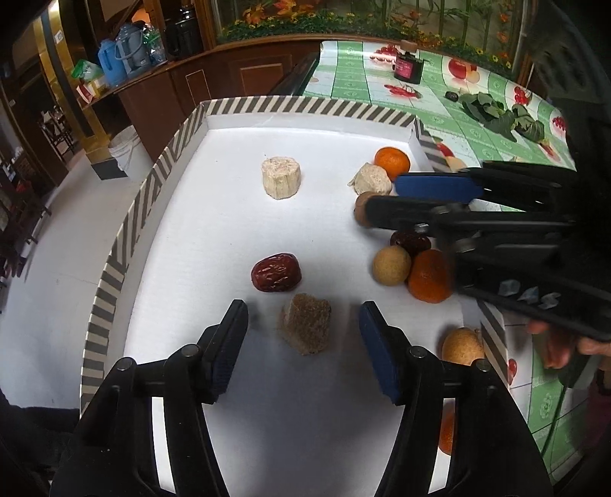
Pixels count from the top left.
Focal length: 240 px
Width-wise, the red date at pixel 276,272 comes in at 0.028 m.
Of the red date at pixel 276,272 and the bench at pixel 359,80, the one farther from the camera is the bench.
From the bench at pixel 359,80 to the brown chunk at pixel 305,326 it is 0.429 m.
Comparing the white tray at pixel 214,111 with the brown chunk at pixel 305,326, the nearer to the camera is the brown chunk.
